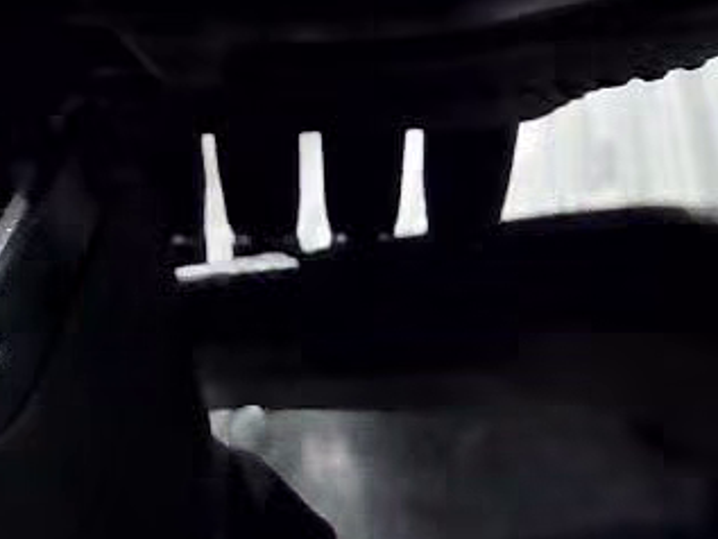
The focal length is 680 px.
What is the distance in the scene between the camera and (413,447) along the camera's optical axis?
0.156 m

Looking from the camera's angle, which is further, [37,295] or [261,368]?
[261,368]

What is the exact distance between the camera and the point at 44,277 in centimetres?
5.7

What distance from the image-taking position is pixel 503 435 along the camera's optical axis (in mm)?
156

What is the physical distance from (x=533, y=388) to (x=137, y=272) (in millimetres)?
110

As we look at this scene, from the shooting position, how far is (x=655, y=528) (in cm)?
15.0

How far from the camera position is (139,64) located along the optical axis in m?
0.063

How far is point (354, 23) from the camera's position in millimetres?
61

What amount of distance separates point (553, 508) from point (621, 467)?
17 mm

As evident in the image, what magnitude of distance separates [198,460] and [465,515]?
0.081m

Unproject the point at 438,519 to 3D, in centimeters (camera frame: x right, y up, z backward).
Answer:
(1.6, -5.2, -14.9)

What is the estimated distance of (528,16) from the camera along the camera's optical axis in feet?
0.213

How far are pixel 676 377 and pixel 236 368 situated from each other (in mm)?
92

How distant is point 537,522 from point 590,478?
0.047ft

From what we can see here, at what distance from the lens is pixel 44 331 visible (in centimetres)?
5.7

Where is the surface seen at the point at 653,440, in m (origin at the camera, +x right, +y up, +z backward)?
(0.059, -0.035, -0.155)

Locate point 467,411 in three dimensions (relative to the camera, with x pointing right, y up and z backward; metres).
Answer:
(0.023, -0.031, -0.157)

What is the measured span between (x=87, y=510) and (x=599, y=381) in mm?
119

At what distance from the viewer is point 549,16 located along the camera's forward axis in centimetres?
6.6

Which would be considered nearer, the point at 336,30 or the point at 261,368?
the point at 336,30
